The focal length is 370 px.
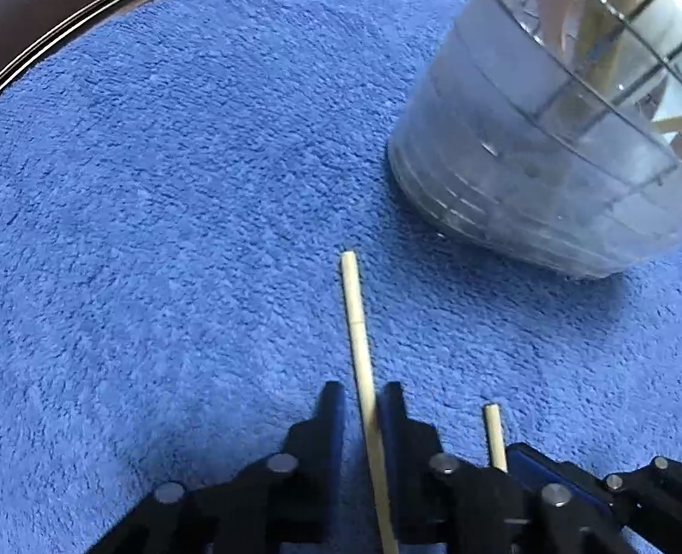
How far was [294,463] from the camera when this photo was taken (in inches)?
3.16

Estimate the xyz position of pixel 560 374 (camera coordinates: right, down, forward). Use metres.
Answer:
(0.101, 0.044, 0.144)

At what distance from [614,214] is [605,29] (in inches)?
2.81

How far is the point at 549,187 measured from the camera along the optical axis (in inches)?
3.95

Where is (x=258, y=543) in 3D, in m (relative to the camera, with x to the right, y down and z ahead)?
(-0.017, 0.050, 0.055)

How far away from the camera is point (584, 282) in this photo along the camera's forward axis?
0.538 feet

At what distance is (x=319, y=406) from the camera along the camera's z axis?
0.11 metres

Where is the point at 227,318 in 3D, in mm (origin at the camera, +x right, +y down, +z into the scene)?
(-40, 14, 125)

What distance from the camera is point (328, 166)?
6.00 inches

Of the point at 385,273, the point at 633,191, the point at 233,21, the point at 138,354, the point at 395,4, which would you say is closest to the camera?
the point at 633,191

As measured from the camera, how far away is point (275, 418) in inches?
4.62

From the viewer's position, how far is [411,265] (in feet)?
0.48

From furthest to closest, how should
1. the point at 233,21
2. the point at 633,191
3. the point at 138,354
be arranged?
the point at 233,21 > the point at 138,354 > the point at 633,191

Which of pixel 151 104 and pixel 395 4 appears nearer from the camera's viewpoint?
pixel 151 104

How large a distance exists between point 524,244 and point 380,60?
0.430ft

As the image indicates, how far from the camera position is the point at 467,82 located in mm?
91

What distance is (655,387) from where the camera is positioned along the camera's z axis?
0.16 meters

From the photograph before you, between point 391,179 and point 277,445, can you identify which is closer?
point 277,445

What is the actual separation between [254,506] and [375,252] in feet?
0.34

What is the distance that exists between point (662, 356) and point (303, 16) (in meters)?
0.31

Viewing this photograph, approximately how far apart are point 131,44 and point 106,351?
0.571ft

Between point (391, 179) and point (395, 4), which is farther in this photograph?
point (395, 4)

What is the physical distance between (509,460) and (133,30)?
0.30m
